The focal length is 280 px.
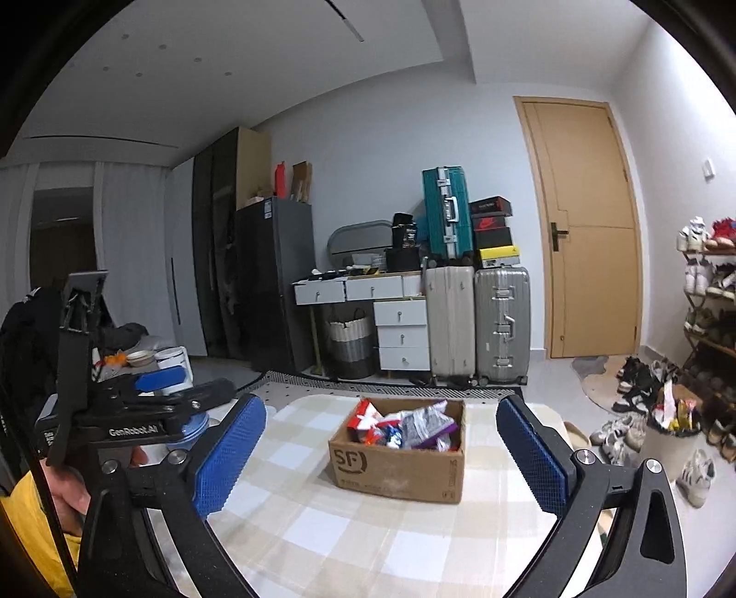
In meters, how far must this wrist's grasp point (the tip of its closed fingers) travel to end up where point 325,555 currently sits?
0.320

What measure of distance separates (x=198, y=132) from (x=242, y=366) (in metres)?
2.702

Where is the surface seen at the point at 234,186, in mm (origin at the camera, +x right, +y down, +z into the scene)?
(-1446, -1301, 2306)

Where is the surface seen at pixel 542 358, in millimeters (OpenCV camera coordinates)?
(1467, 365, 2263)

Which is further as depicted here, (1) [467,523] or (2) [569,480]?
(1) [467,523]

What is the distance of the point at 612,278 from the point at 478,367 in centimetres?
171.6

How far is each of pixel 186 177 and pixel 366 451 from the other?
12.623ft

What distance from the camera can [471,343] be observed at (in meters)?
1.854

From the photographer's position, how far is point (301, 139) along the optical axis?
2.497 metres

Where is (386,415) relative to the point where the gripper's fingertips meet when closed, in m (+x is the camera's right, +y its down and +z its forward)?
(0.010, 0.151, 0.395)

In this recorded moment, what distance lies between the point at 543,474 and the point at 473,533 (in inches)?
12.96

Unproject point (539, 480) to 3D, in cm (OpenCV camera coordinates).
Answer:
(5.4, 5.5, 7.4)

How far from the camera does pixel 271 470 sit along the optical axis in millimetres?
463

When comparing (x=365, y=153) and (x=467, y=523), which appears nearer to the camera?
(x=467, y=523)

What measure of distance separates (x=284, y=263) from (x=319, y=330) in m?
0.669

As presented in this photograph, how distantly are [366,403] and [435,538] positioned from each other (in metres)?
0.293

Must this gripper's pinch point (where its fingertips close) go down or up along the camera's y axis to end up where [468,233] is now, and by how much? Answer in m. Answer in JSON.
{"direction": "up", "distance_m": 0.617}

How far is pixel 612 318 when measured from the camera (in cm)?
208.2

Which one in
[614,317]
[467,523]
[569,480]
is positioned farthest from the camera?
[614,317]

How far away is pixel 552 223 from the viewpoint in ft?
6.917

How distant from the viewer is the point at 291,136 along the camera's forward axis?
2.523m

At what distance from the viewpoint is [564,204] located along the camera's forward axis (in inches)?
80.26

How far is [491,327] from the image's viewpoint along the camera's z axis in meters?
1.799

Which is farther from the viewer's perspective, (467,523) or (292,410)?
(292,410)

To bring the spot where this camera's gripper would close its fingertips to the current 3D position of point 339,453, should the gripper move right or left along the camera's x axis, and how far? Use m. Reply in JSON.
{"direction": "left", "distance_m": 0.064}

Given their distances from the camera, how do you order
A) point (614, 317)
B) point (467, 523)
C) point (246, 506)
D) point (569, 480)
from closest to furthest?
1. point (569, 480)
2. point (467, 523)
3. point (246, 506)
4. point (614, 317)

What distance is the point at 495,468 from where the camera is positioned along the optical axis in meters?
0.414
